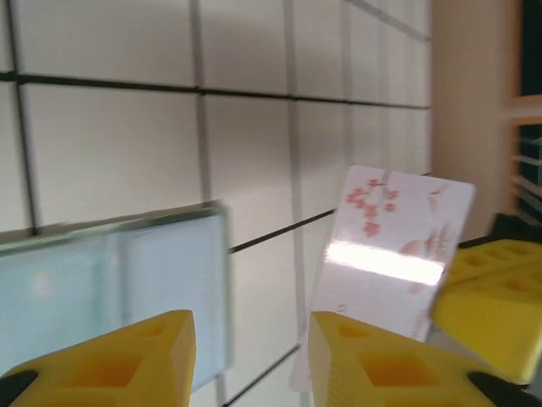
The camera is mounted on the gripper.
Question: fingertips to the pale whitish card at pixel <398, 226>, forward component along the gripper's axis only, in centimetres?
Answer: 4.4 centimetres

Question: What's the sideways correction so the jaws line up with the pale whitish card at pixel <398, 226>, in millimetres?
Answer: Right by 49 millimetres

